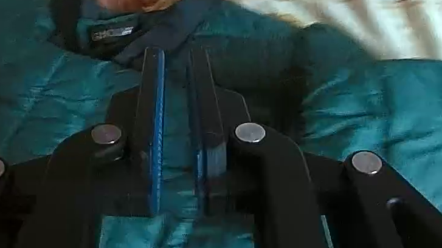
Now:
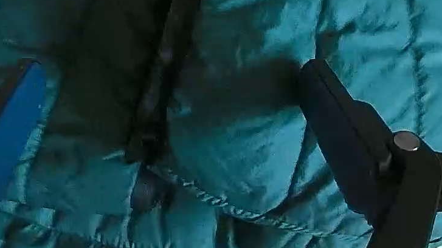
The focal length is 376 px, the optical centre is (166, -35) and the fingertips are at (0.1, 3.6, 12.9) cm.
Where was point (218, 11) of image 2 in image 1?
[312, 138]
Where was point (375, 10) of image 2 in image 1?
[425, 120]
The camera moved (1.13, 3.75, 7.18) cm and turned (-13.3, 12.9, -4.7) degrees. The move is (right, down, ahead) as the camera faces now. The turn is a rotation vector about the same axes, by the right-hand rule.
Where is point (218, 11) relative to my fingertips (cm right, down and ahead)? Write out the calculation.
Match in image 1: (312, 138)
Lens distortion: too large to triangulate
Depth by eye ≈ 13.8 cm
Right of the camera = (x - centre x) × depth / focal length = (218 - 166) × 13.8 / 376 = 1.9 cm
Down from the camera = (y - centre y) × depth / focal length = (11 - (-35)) × 13.8 / 376 = 1.7 cm
Offset = (right, down, depth) - fingertips = (1.9, 1.7, 13.8) - (0.1, 3.6, 12.9) = (1.8, -1.9, 0.9) cm
Is that point where the fingertips would close? maybe
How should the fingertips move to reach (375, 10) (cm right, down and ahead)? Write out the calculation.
Match in image 1: (425, 120)
Lens distortion: too large to triangulate
Depth by eye ≈ 13.7 cm
Right of the camera ≈ 8.6 cm
Down from the camera ≈ 1.9 cm
Offset = (right, down, depth) - fingertips = (8.6, 1.9, 13.7) - (0.1, 3.6, 12.9) = (8.5, -1.7, 0.8) cm
Is that point where the fingertips would close? no
